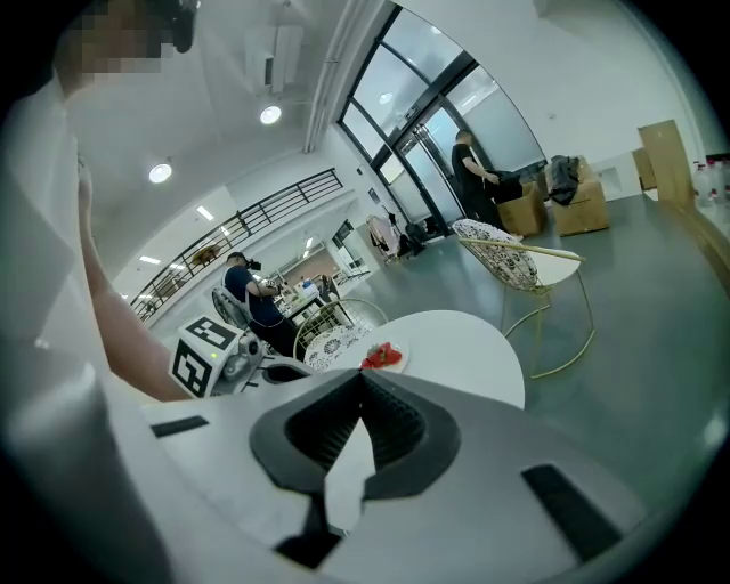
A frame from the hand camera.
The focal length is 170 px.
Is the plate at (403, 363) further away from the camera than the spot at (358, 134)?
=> no
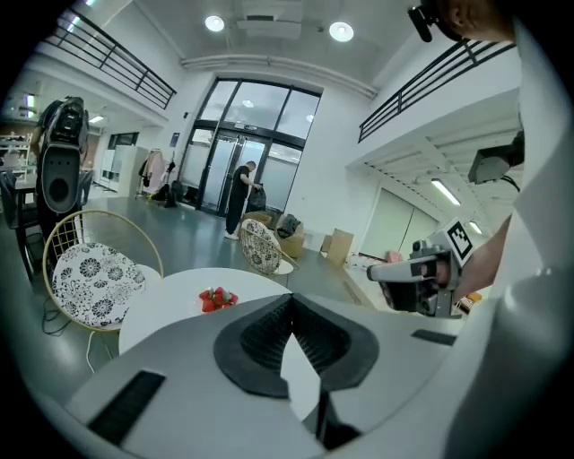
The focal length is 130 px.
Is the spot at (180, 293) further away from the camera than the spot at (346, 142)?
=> no
